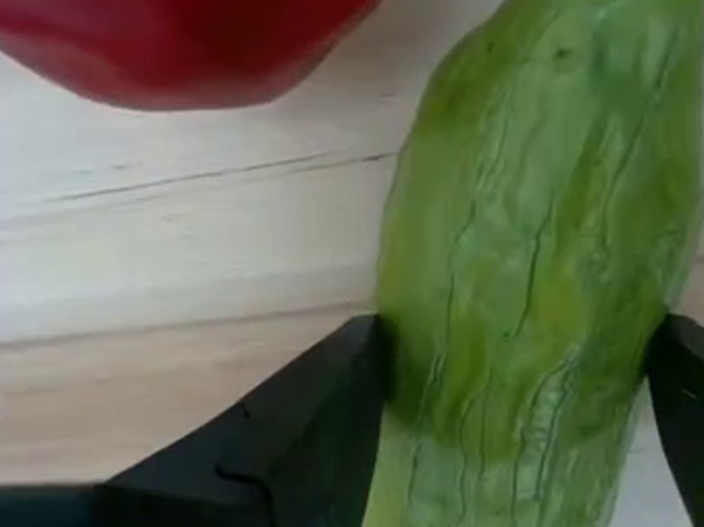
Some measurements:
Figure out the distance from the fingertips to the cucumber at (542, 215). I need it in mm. 29 millimetres.
